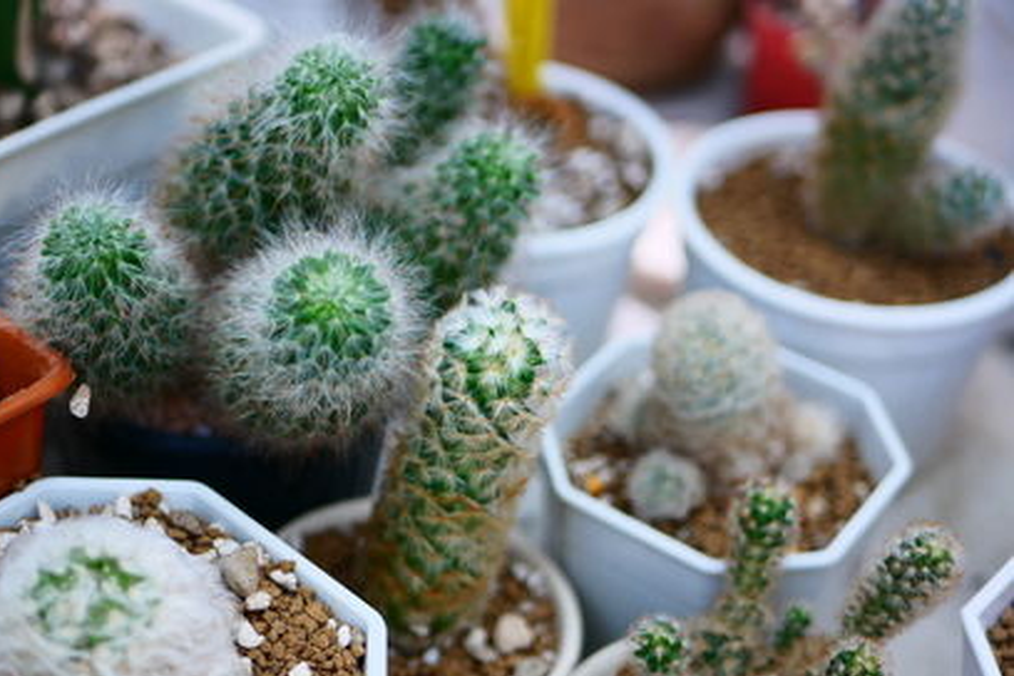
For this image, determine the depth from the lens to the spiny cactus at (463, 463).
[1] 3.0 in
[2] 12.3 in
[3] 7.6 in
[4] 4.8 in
[2]
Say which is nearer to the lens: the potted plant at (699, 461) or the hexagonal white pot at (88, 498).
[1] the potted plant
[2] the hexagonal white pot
[2]
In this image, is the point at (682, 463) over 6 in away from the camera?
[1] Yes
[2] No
[1]
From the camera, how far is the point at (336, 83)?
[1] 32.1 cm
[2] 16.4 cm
[1]
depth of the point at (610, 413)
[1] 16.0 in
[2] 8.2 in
[1]
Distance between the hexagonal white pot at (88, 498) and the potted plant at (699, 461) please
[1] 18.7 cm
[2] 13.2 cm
[2]
